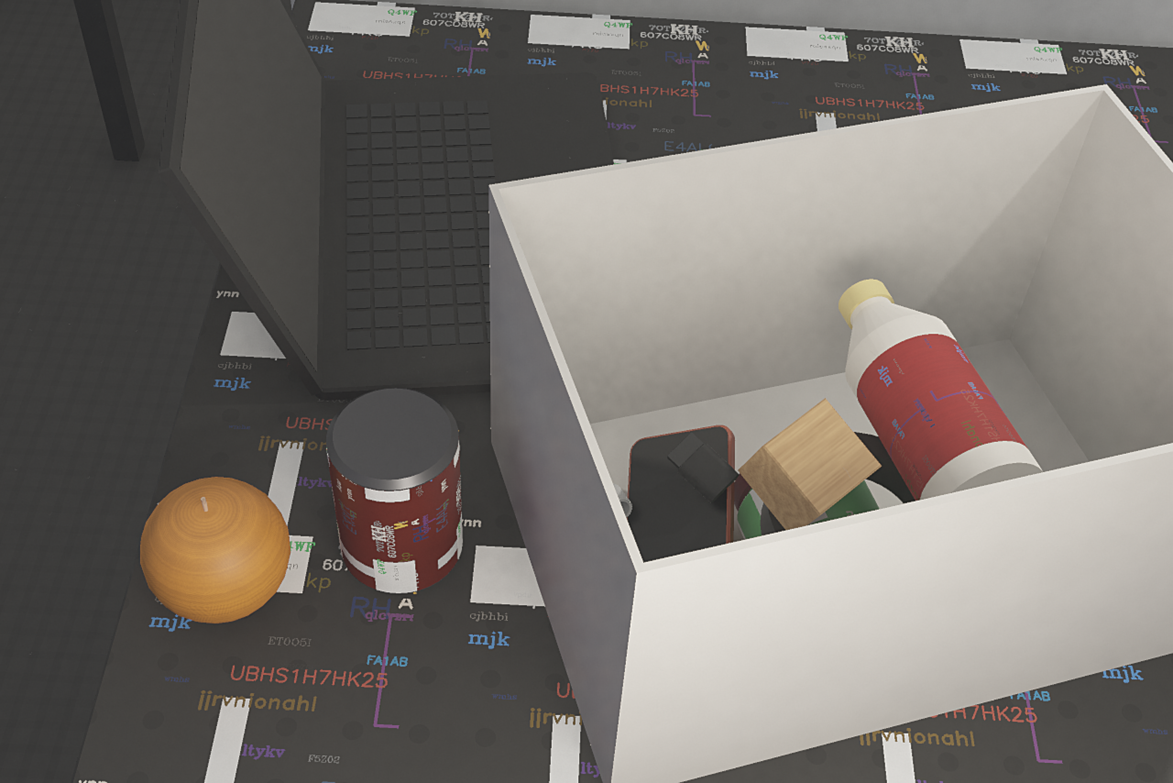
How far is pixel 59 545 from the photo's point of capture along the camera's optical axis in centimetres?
198.8

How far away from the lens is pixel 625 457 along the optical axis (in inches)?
37.51

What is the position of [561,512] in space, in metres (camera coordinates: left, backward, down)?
(0.013, -0.773, 0.063)

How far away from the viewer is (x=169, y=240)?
7.821 feet

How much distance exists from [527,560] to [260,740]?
7.50 inches

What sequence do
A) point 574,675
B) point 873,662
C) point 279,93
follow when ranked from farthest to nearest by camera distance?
1. point 279,93
2. point 574,675
3. point 873,662

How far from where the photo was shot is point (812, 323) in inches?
37.78

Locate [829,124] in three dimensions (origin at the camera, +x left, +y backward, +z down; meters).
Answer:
(-0.198, -1.193, -0.217)

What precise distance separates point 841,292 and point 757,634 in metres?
0.310

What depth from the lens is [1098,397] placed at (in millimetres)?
943

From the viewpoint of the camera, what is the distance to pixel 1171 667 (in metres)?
0.871

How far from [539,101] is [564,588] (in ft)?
1.655

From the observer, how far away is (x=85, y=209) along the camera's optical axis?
242.3cm

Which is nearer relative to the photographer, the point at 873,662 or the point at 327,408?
the point at 873,662

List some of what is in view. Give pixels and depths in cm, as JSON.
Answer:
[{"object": "block", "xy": [808, 467], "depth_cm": 75.8}, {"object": "can", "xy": [396, 489], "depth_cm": 80.0}]

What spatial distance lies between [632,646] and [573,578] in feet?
0.335

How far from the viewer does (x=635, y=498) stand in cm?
89.5

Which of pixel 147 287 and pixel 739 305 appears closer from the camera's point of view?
pixel 739 305
